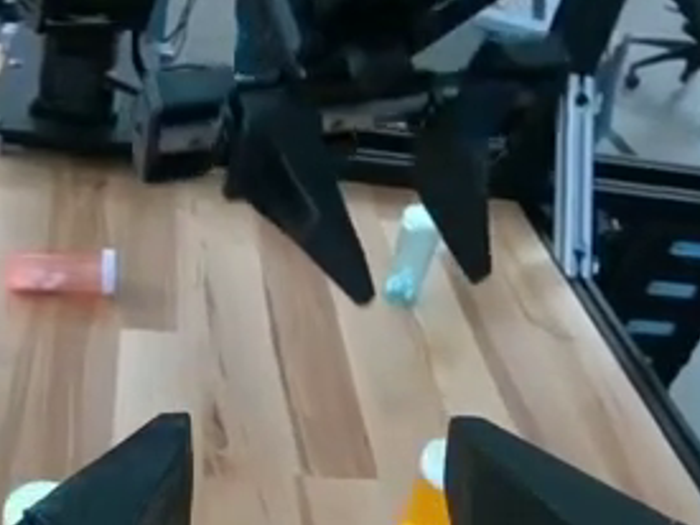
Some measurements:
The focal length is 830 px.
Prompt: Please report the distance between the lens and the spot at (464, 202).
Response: 33.4 centimetres

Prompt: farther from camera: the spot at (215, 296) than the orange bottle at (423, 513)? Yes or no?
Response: Yes

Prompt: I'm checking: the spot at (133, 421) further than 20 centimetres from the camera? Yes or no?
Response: Yes

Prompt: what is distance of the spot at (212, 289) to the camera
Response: 51.1 centimetres

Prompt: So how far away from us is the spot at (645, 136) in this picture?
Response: 333.4 centimetres

